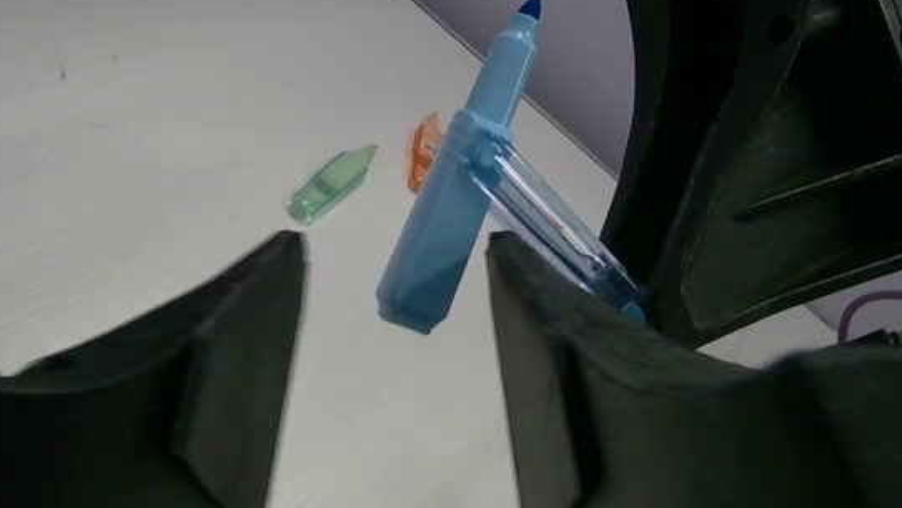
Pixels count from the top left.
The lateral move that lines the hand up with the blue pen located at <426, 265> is 0.7 centimetres to the right.
